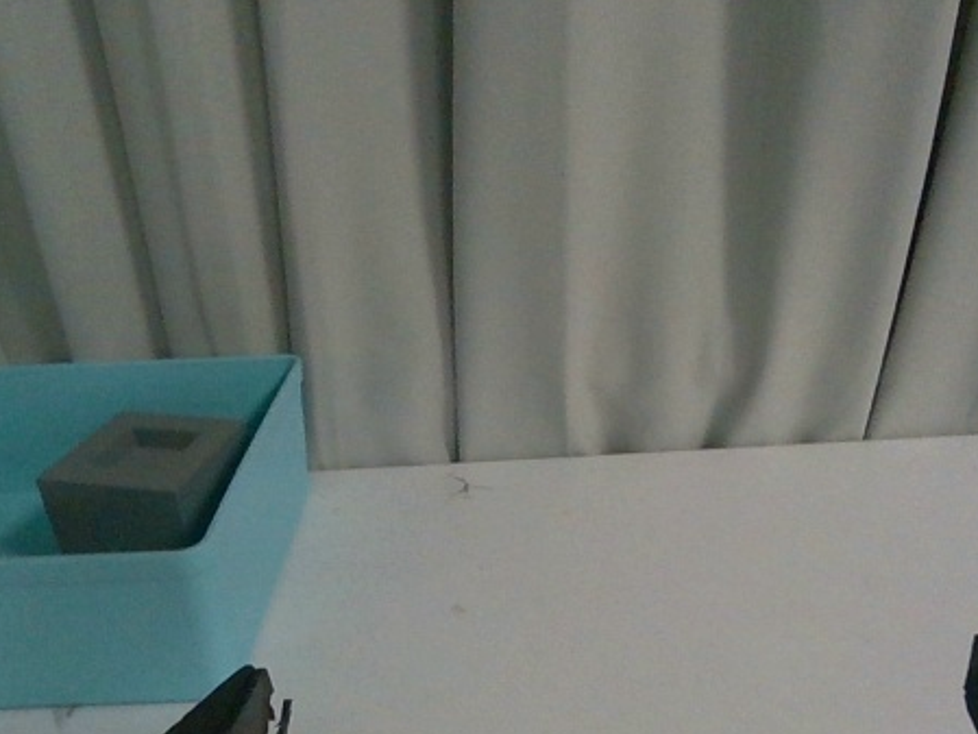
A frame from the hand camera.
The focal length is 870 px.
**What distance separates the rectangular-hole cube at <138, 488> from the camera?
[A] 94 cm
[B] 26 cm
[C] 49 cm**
C

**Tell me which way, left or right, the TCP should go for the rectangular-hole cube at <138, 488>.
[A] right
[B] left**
B

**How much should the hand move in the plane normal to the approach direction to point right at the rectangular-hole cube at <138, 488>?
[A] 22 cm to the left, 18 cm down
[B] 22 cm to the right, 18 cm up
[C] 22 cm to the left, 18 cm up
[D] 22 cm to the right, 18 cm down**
A

